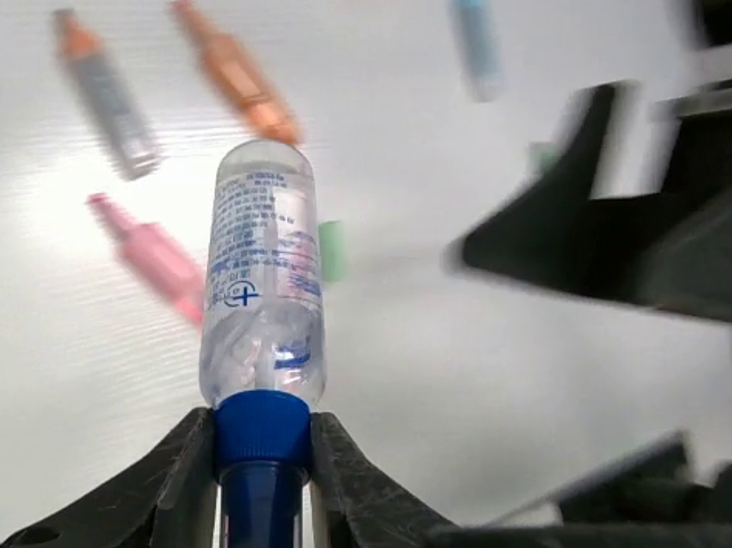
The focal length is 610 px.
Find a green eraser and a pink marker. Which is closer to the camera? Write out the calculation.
Green eraser: at (331, 230), depth ~ 42.9 cm
Pink marker: at (149, 247), depth ~ 37.2 cm
Comparison: 37.2 < 42.9
Answer: pink marker
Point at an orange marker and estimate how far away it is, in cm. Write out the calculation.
Location: (227, 62)
Endpoints: (218, 85), (252, 59)
Span in the image = sqrt((252 - 218)**2 + (85 - 59)**2) = 43 px
True span ~ 3.0 cm
Depth = focal length * true span / span in the image = 610 * 3.0 / 43 = 42.6 cm
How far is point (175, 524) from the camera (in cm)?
8.8
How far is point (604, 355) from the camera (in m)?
0.577
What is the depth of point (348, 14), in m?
0.454
